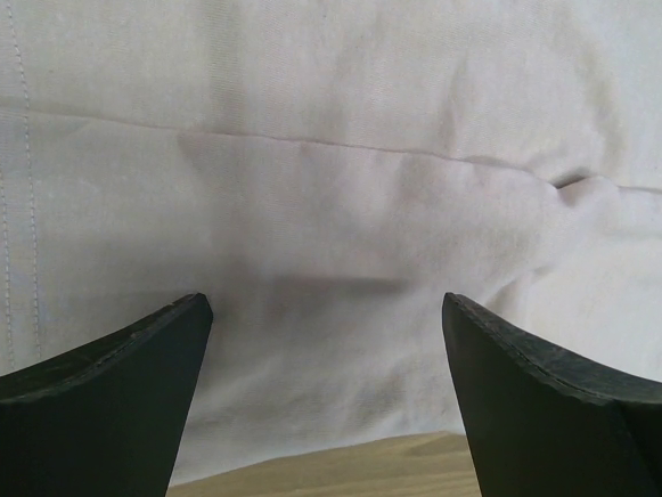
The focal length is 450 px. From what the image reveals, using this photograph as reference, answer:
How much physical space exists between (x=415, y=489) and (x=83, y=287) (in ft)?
0.536

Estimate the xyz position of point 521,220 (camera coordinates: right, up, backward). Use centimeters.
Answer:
(7.5, 1.1, -17.3)

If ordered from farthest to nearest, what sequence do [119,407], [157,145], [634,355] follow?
[634,355] > [157,145] > [119,407]

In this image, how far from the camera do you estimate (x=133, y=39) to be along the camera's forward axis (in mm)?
130

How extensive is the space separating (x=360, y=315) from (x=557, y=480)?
0.099 metres

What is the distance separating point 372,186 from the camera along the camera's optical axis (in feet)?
0.501

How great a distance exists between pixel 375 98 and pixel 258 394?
0.370ft

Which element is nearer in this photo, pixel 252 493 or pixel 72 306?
pixel 72 306

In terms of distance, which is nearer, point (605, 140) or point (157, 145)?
point (157, 145)

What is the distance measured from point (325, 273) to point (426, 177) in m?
0.050

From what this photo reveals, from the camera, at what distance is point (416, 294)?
171 mm

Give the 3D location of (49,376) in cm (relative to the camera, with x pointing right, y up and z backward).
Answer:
(-5.2, -2.4, -8.2)

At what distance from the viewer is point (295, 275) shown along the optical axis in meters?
0.148

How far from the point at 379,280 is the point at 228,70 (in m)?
0.087

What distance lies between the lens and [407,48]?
152mm

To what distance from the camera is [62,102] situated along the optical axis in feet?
0.420

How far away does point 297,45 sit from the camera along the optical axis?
142 mm

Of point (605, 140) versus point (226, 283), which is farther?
point (605, 140)

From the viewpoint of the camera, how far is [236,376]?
0.515 feet

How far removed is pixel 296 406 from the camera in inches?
6.61

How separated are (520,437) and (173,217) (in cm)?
10.6

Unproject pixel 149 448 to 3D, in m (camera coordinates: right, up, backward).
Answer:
(-0.044, -0.048, -0.107)

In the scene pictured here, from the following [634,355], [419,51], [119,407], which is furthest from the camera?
[634,355]
